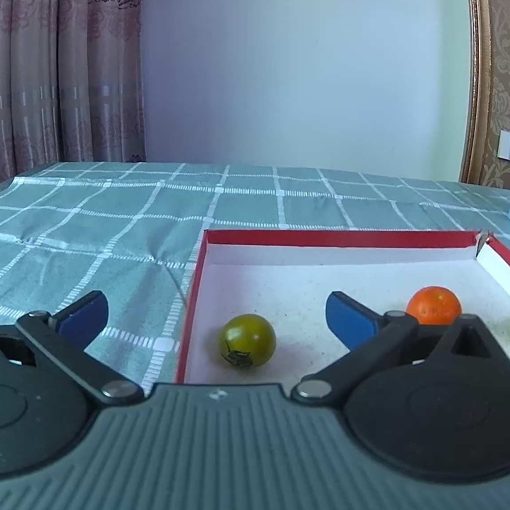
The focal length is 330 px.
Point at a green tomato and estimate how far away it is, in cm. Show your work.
Pixel: (247, 341)
Edges: (218, 341), (276, 341)
Span in the image = 276 − 218 = 58 px
True span ≈ 3.4 cm
Depth = focal length × true span / span in the image = 330 × 3.4 / 58 = 19.3 cm
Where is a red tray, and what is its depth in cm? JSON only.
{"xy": [338, 237], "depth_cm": 29.9}
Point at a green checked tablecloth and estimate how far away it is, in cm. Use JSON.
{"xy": [94, 216], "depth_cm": 40.4}
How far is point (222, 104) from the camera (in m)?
1.193
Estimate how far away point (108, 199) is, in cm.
46.2
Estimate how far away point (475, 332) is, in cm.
7.2
